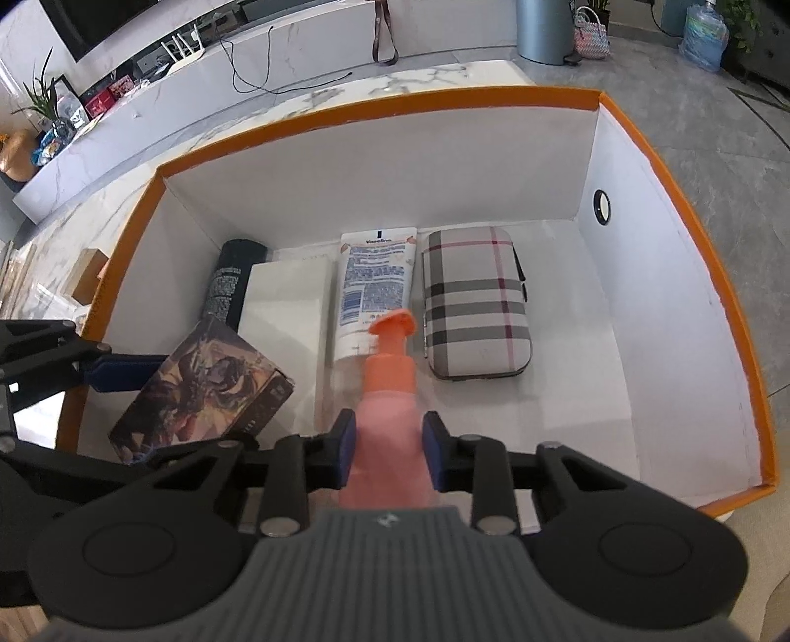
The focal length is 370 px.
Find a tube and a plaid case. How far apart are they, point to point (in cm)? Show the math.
Tube: pixel (375, 292), depth: about 23.3 cm
Plaid case: pixel (473, 306), depth: about 21.4 cm
Offset in the image plane: about 6.0 cm
Depth offset = 23.3 - 21.4 = 1.9 cm
Straight-line distance = sqrt(offset in the image plane^2 + depth offset^2) = sqrt(6.0^2 + 1.9^2) = 6.3 cm
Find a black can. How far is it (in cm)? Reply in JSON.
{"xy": [229, 276], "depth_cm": 25.3}
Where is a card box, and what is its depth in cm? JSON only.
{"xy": [202, 389], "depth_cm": 14.7}
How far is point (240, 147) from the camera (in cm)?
19.9
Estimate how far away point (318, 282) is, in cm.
23.8
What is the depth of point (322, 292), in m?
0.233
